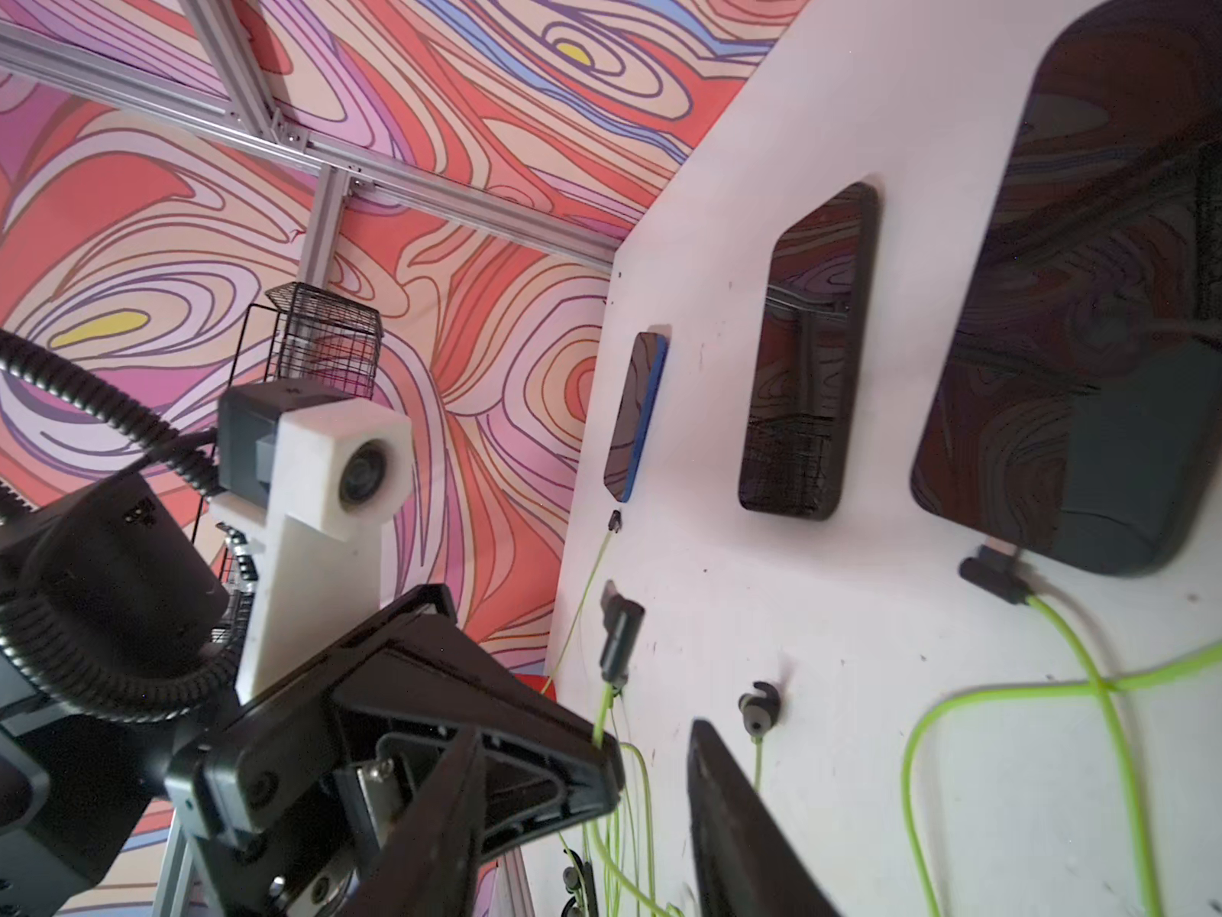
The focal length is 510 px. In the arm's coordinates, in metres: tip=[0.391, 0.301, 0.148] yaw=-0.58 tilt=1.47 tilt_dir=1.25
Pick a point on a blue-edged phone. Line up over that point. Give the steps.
Blue-edged phone: at (650, 345)
Where the gripper would land: (1095, 834)
Offset right in the picture ≈ -0.117 m
Offset up in the picture ≈ 0.377 m
Picture right, in the arm's axes = (cos(yaw), sin(yaw)) = (cos(-0.58), sin(-0.58)) = (0.836, -0.548)
Picture up, in the arm's axes = (-sin(yaw), cos(yaw)) = (0.548, 0.836)
Move = offset right × picture right + offset up × picture up = -0.117 × (0.836, -0.548) + 0.377 × (0.548, 0.836) = (0.109, 0.379) m
Goal = tip + move = (0.391, 0.301) + (0.109, 0.379) = (0.500, 0.680) m
Length of the move = √(0.109² + 0.379²) = 0.394 m
Already lined up (within 0.02 m)? 0.394 ≥ 0.02, so no
